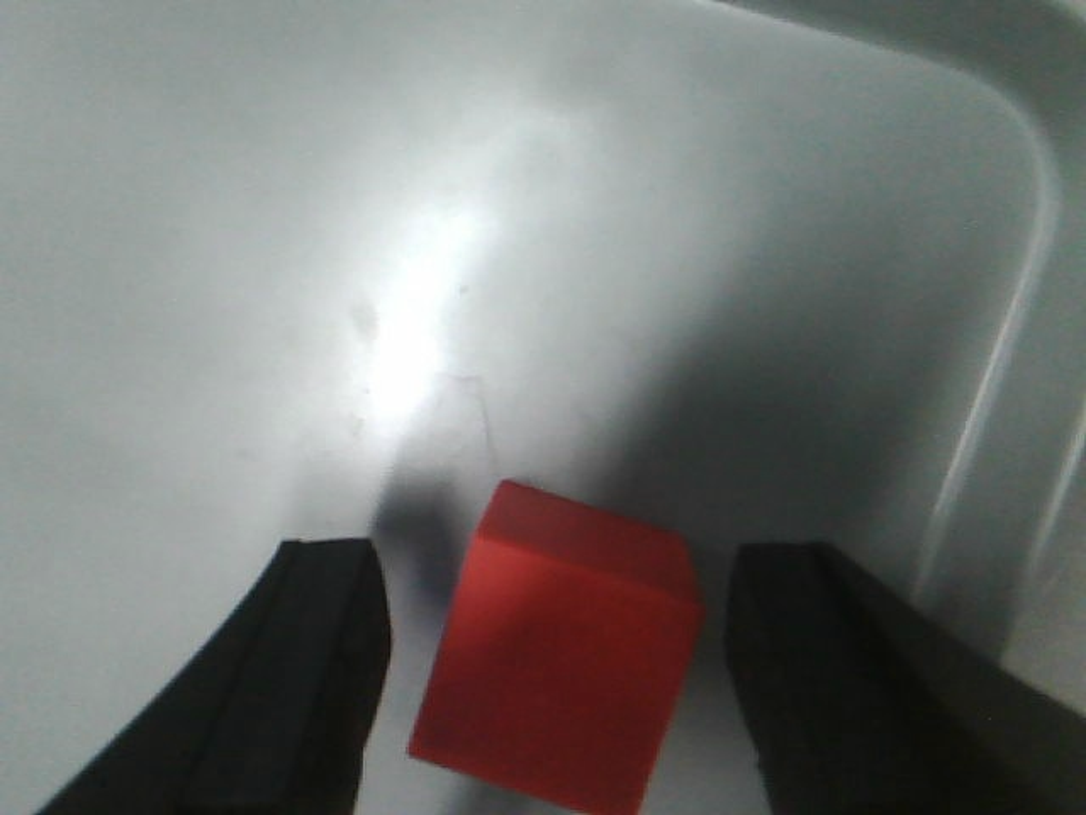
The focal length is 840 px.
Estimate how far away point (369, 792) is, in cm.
16.1
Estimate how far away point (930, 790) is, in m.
0.07
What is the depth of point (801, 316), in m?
0.15
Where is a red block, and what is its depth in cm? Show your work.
Pixel: (574, 618)
Opposite edges: (451, 616), (679, 688)
Apparent span = sqrt((679 - 451)**2 + (688 - 616)**2) = 239 px
Physical span ~ 3.4 cm
Distance from the camera = focal length * physical span / apparent span = 840 * 3.4 / 239 = 11.9 cm
